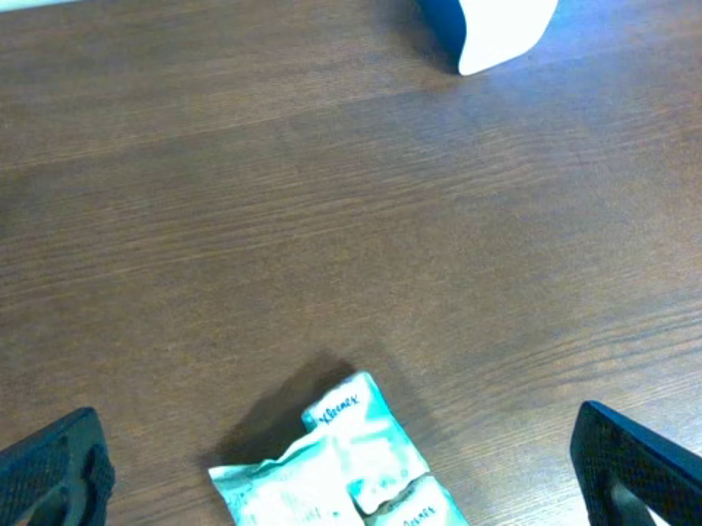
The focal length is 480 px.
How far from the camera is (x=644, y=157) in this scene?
0.418m

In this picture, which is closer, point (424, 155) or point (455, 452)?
point (455, 452)

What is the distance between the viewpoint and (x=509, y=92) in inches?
16.58

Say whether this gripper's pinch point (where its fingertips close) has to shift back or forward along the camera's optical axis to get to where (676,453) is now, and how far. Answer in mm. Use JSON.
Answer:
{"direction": "back", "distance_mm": 23}

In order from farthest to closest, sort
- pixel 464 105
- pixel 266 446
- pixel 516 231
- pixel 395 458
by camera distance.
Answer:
pixel 464 105 > pixel 516 231 > pixel 266 446 > pixel 395 458

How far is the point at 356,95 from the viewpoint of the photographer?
404 mm

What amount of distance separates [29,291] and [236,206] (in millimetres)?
158

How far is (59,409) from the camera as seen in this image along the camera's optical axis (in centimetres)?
31.4

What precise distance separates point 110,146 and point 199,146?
0.069 meters

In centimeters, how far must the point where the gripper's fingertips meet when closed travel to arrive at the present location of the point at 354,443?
22.2

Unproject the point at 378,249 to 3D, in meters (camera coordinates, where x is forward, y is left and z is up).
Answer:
(0.369, -0.021, 0.011)

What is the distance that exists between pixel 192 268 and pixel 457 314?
0.660ft

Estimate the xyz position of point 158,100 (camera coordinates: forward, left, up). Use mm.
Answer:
(384, 157, 133)

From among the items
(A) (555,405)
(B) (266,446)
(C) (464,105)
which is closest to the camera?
(B) (266,446)

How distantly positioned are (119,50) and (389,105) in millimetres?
232

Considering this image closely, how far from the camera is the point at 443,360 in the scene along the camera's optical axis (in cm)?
35.1

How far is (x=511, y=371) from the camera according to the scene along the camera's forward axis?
354 mm

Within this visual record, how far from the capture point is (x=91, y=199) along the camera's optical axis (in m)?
0.356

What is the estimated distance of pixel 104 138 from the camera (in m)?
0.370

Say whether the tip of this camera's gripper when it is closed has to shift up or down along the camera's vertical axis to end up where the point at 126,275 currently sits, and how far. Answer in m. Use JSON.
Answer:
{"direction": "up", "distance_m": 0.025}

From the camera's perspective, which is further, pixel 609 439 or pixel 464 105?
pixel 464 105

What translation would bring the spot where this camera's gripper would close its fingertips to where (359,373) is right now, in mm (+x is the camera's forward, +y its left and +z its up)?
(219, -8, -39)

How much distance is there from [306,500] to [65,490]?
9.30 inches

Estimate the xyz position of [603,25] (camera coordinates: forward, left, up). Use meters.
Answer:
(0.453, -0.240, 0.226)

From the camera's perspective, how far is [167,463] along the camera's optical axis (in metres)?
0.312

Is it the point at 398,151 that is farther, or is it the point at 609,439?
the point at 398,151

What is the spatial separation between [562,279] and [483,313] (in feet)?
0.238
